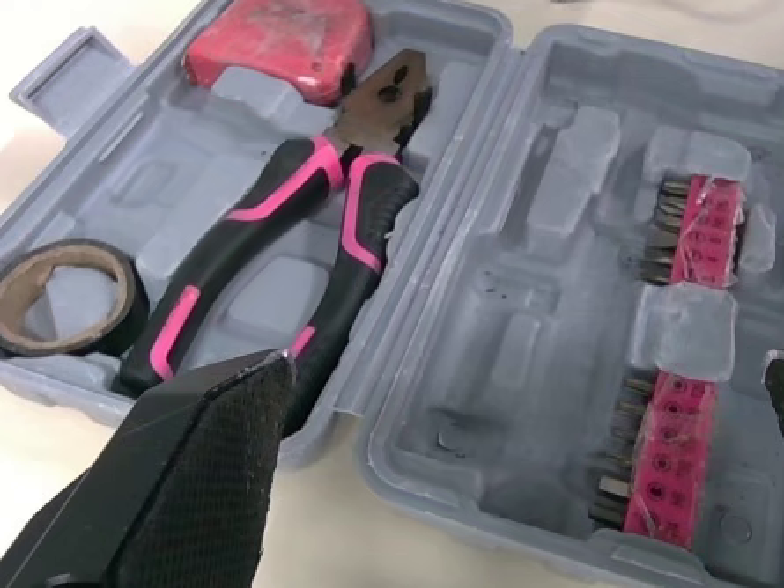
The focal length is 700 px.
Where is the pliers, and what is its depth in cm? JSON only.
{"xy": [370, 219], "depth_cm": 21.6}
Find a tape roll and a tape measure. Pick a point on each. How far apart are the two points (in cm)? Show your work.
Tape roll: pixel (59, 296), depth: about 20.3 cm
Tape measure: pixel (281, 41), depth: about 25.6 cm
Gap across the image: about 10.9 cm
Depth gap = 25.6 - 20.3 = 5.3 cm
Total distance = sqrt(gap across the image^2 + depth gap^2) = sqrt(10.9^2 + 5.3^2) = 12.1 cm
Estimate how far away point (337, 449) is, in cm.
18.4
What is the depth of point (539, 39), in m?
0.263
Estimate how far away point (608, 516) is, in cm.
17.2
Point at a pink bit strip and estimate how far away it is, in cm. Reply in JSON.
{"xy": [670, 458], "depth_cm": 17.7}
